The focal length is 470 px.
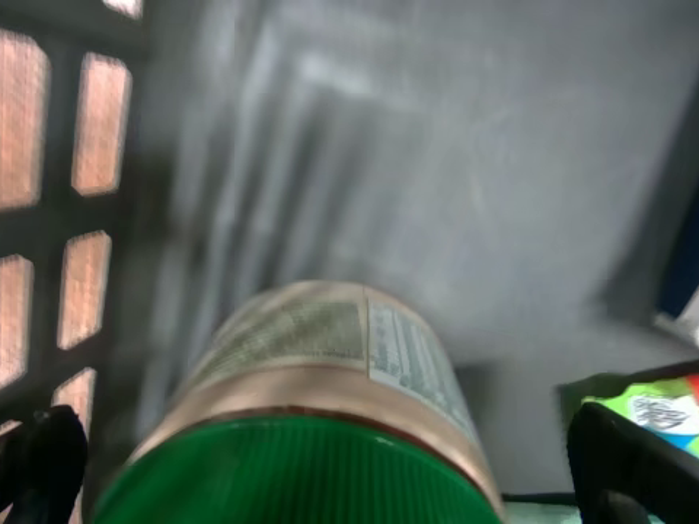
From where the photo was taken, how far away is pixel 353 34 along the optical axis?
108 millimetres

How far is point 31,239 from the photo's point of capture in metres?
0.079

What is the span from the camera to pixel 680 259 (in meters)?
0.116

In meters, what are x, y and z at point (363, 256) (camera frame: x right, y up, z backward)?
(0.003, 0.001, -0.123)

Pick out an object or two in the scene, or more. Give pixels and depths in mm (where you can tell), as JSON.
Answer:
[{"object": "green-lid jar", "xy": [335, 370]}, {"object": "bright packet", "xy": [685, 415], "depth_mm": 118}]

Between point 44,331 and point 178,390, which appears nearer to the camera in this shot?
point 44,331

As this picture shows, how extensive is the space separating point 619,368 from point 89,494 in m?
0.148

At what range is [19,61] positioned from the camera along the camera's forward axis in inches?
2.61

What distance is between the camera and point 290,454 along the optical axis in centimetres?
5.9

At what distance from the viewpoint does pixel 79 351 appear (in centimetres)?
10.4

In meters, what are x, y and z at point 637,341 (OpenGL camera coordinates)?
(0.075, -0.021, -0.126)

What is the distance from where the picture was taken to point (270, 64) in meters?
0.110

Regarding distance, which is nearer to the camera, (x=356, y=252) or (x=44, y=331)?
(x=44, y=331)

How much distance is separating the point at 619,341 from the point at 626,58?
0.227ft

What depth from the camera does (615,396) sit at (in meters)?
0.129

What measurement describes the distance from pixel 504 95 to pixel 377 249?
4.7 centimetres

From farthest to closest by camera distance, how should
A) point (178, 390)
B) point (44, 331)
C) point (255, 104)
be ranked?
point (178, 390) > point (255, 104) > point (44, 331)

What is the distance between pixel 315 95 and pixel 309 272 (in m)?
0.044
